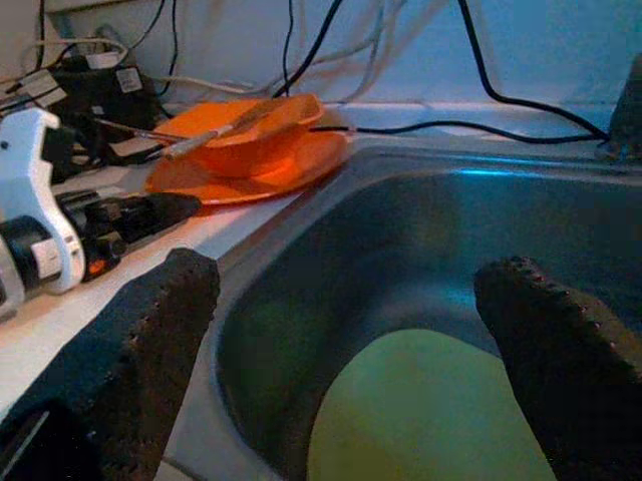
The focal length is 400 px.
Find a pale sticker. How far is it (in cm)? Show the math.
Pixel: (45, 253)
Opposite edges: (42, 241), (51, 274)
Span in the image = sqrt((51 - 42)**2 + (274 - 241)**2) = 34 px
Actual span ~ 2.3 cm
Distance = focal length * actual span / span in the image = 400 * 2.3 / 34 = 27.1 cm
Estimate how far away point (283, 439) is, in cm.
31.3
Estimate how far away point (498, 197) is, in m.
0.391
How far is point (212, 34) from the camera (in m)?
0.569
